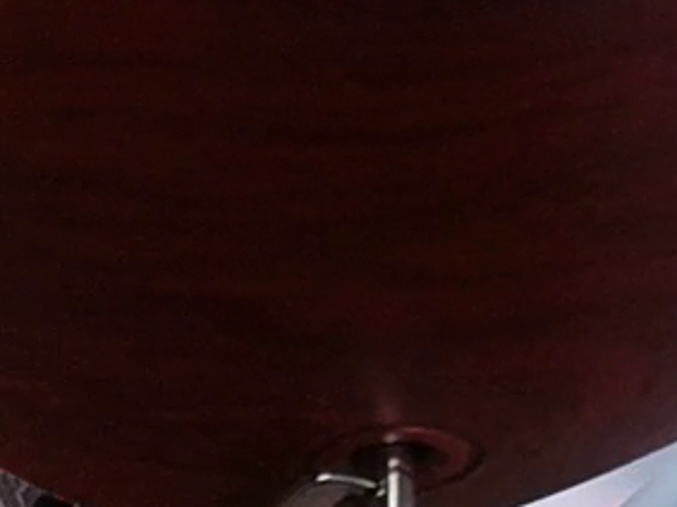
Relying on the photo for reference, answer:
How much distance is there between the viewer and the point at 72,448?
8.0cm

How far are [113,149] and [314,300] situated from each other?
0.065 ft

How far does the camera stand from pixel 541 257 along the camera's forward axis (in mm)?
60

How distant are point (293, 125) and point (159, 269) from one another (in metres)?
0.02

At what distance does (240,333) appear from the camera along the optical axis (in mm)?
66

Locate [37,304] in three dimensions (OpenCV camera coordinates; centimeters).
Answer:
(-2.4, 0.4, 6.2)

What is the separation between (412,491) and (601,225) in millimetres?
43

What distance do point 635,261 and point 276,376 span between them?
32 mm

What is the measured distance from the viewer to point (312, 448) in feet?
0.26

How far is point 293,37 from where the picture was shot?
45 mm

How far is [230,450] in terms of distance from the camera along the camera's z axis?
8.1 centimetres

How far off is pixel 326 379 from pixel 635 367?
2.9 cm

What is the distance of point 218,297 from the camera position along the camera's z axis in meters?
0.06

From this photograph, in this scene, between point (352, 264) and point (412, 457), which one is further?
point (412, 457)

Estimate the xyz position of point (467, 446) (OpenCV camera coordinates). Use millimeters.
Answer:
(13, 20, 83)

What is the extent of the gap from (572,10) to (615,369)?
0.133 feet

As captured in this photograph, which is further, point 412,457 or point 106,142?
point 412,457

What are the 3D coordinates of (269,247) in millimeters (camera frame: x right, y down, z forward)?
(-5, 0, 58)

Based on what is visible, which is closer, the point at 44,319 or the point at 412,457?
the point at 44,319

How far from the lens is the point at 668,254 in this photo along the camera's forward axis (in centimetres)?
6.0

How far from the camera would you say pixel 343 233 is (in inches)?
2.26
